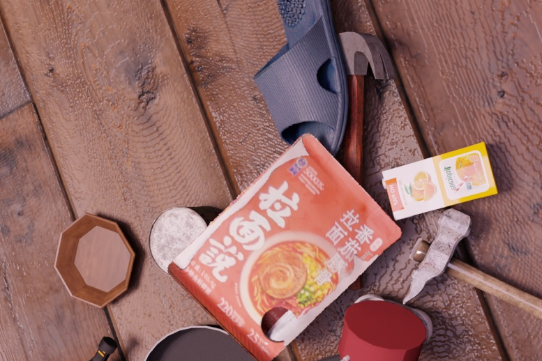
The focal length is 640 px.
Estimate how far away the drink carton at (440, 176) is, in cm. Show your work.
Edges: (387, 194), (491, 167)
Real span across the line of sight ≈ 12.3 cm
Span in pixels = sqrt((491 - 387)^2 + (194 - 167)^2) = 107 px
Distance = focal length * real span / span in pixels = 640 * 12.3 / 107 = 73.6 cm
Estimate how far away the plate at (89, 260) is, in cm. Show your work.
Edges: (95, 215), (96, 306)
Real span across the line of sight ≈ 12.9 cm
Span in pixels = sqrt((96 - 95)^2 + (306 - 215)^2) = 91 px
Distance = focal length * real span / span in pixels = 640 * 12.9 / 91 = 90.7 cm
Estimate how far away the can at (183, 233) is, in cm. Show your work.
Edges: (217, 207), (162, 270)
Real span across the line of sight ≈ 10.8 cm
Span in pixels = sqrt((217 - 162)^2 + (270 - 207)^2) = 84 px
Distance = focal length * real span / span in pixels = 640 * 10.8 / 84 = 82.3 cm
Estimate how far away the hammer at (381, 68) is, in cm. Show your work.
Edges: (359, 32), (360, 182)
Real span across the line of sight ≈ 17.7 cm
Span in pixels = sqrt((360 - 359)^2 + (182 - 32)^2) = 150 px
Distance = focal length * real span / span in pixels = 640 * 17.7 / 150 = 75.5 cm
